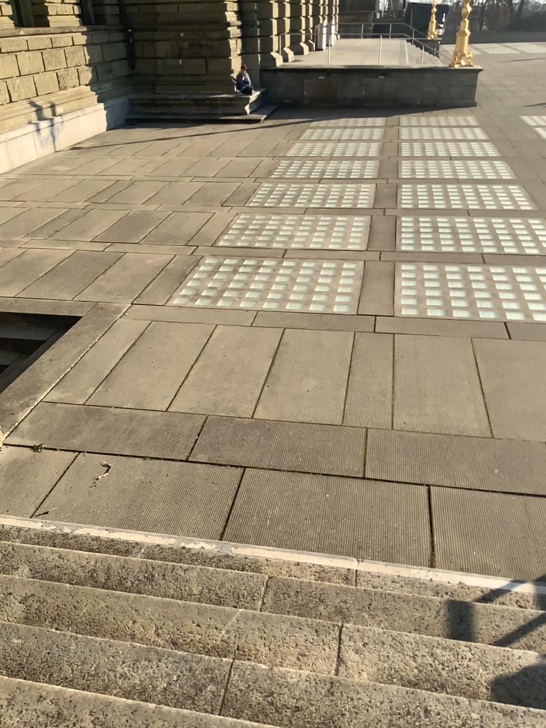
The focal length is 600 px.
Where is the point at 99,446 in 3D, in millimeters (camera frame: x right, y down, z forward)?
(-1322, 693, 4613)

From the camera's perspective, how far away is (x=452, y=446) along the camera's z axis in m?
4.54

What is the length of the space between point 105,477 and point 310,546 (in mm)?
1564

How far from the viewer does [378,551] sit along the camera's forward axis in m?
3.61

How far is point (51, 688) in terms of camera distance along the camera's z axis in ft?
7.29

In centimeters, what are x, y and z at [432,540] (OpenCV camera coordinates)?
(98, 113, 368)

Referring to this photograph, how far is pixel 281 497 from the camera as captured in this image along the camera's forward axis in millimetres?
4062

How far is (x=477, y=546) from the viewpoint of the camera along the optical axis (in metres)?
3.63

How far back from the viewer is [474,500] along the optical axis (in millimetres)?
3982

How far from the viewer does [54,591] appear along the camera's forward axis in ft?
9.57

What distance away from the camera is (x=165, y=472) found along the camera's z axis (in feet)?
14.2

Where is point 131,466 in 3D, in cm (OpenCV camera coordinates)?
(-103, 81, 439)

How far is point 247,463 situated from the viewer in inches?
173

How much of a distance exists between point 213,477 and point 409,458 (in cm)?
144
